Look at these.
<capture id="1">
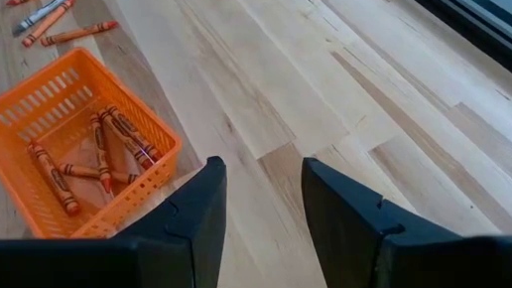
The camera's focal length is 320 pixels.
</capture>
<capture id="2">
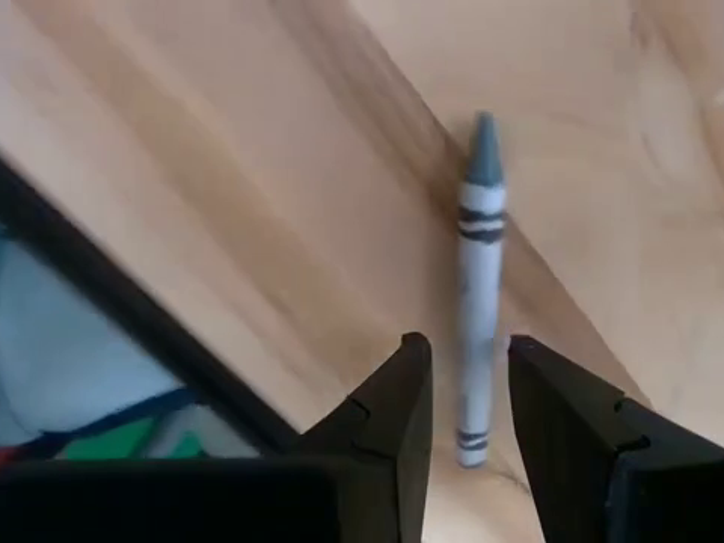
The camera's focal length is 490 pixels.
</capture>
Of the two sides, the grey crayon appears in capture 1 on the left.
